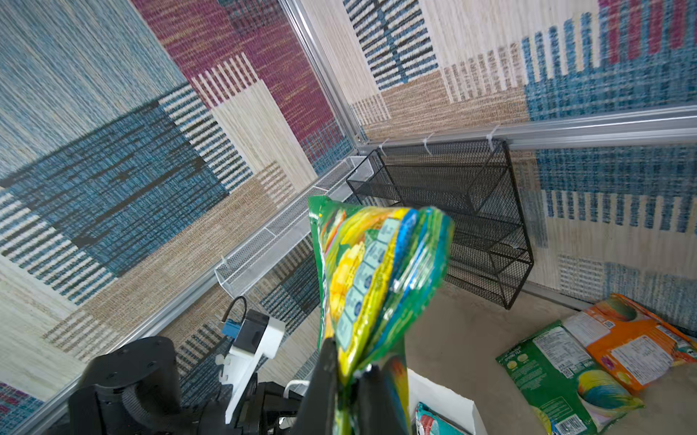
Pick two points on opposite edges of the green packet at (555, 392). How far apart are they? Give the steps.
True span ≈ 12.5 cm
Opposite edges: (532, 408), (597, 363)
Span in pixels = √((597 - 532)² + (408 - 363)²) = 79 px
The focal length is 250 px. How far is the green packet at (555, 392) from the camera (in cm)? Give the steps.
Depth = focal length · true span / span in pixels = 250 · 12.5 / 79 = 39.6 cm
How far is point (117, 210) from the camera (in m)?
0.463
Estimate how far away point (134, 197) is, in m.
0.475
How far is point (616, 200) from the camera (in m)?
0.382
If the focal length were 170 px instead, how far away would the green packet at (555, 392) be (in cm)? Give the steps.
Depth = focal length · true span / span in pixels = 170 · 12.5 / 79 = 26.9 cm
